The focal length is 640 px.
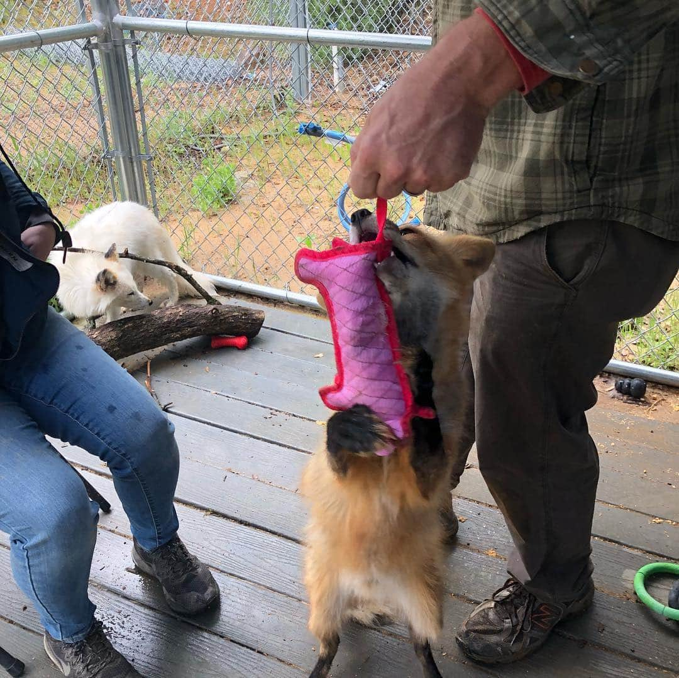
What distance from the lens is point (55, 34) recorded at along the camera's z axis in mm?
3291

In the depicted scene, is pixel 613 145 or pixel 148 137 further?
pixel 148 137

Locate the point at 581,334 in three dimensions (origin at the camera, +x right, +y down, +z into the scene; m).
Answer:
(0.57, -0.01, 1.52)

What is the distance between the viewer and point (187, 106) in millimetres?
4703

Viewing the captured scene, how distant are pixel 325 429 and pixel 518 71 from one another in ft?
3.01

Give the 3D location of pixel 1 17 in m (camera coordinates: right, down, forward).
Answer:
(-2.04, -1.94, 3.87)

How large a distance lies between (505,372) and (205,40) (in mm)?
5174

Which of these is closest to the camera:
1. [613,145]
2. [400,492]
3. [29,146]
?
[613,145]

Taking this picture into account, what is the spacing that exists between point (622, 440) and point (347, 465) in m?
1.81

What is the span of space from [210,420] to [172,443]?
41.7 inches

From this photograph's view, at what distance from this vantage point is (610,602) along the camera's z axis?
211 centimetres

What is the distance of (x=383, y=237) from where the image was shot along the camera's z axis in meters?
1.39

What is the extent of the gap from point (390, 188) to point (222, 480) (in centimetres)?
182

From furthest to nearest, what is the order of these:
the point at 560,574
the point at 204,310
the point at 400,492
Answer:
1. the point at 204,310
2. the point at 560,574
3. the point at 400,492

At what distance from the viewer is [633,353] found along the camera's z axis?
3.60m

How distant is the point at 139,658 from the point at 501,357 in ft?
4.62

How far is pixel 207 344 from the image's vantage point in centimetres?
366

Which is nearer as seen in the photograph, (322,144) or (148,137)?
(148,137)

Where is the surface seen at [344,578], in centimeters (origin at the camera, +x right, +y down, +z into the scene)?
(1, 63, 169)

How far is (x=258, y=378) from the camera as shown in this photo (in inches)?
131

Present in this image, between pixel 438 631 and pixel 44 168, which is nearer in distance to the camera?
pixel 438 631

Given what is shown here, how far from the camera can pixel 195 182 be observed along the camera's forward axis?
5.38 m

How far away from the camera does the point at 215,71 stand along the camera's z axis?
16.0ft
